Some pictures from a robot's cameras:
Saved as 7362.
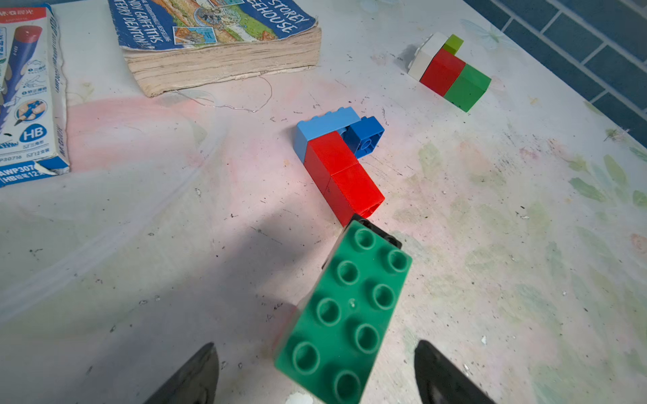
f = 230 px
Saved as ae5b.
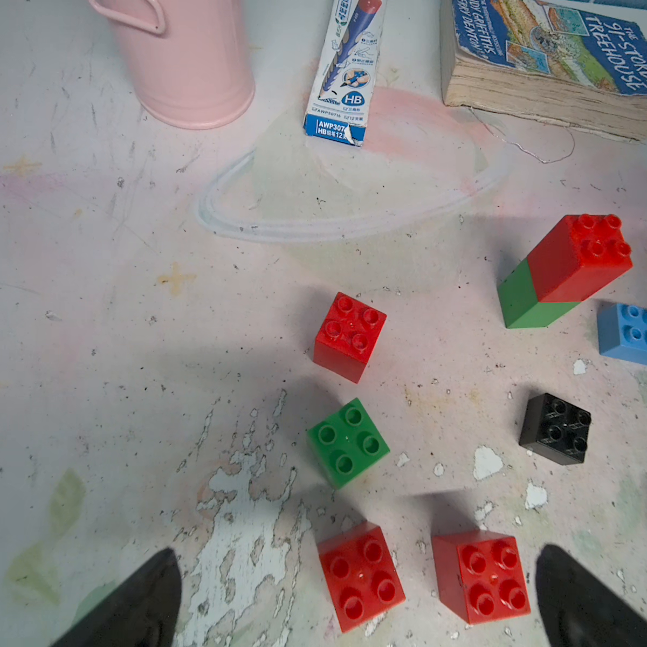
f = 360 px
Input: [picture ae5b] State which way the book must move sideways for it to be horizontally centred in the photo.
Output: left
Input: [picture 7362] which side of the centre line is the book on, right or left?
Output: left
